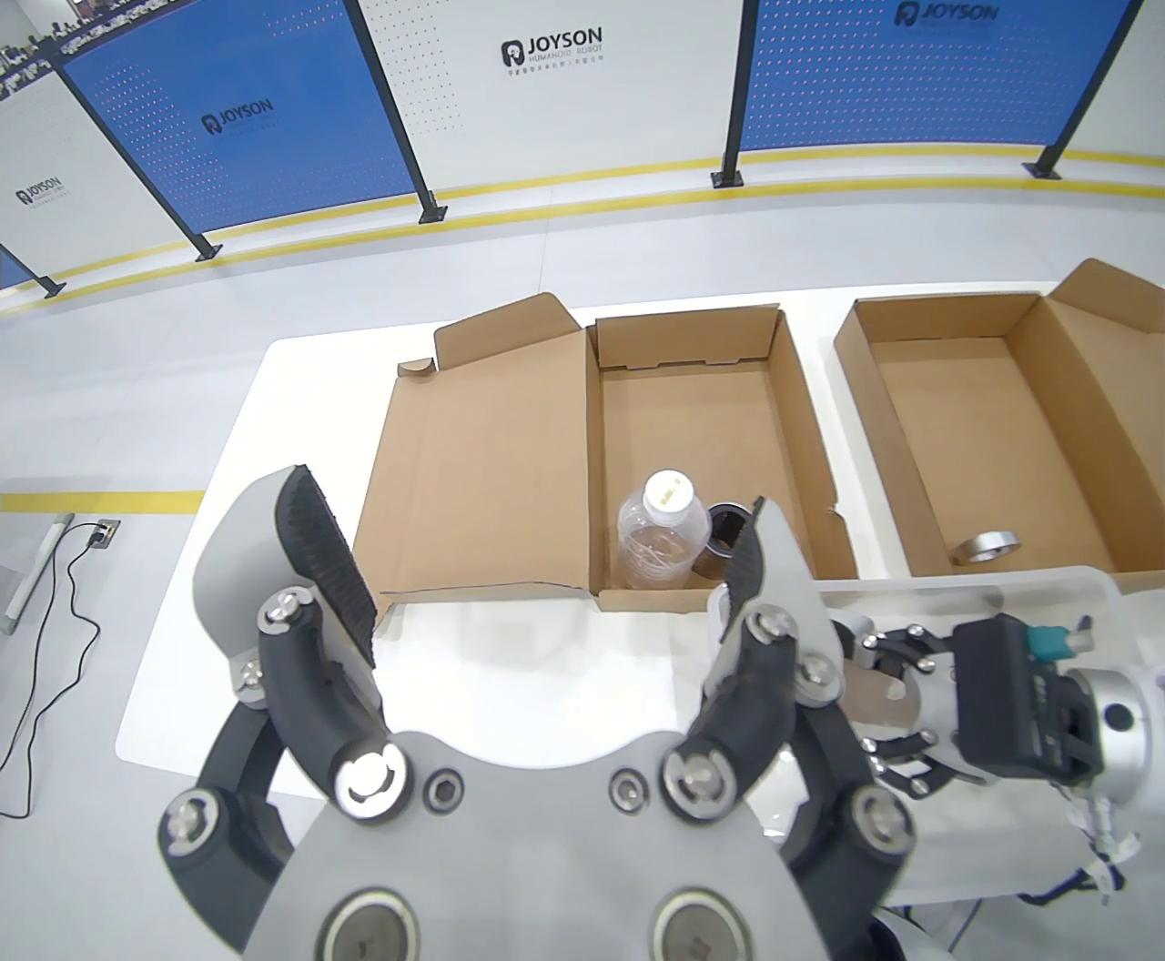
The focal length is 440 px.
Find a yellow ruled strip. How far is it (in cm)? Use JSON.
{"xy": [75, 501], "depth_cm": 165.3}
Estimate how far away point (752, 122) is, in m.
1.818
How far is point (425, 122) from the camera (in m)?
1.924
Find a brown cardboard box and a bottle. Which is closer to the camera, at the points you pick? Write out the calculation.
Brown cardboard box: pixel (515, 445), depth ≈ 47.0 cm
Bottle: pixel (665, 525), depth ≈ 28.4 cm
Depths: 28.4 < 47.0
Closer to the camera: bottle
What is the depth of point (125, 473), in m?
1.692
